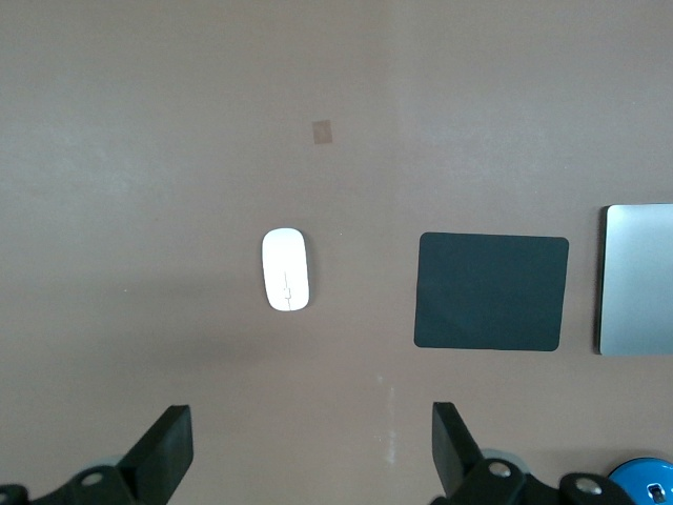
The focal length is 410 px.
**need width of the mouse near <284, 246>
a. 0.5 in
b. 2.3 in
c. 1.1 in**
b

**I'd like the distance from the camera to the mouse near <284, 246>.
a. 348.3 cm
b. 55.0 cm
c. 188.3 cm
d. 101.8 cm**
b

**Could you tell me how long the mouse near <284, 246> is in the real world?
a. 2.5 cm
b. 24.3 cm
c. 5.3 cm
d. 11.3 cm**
d

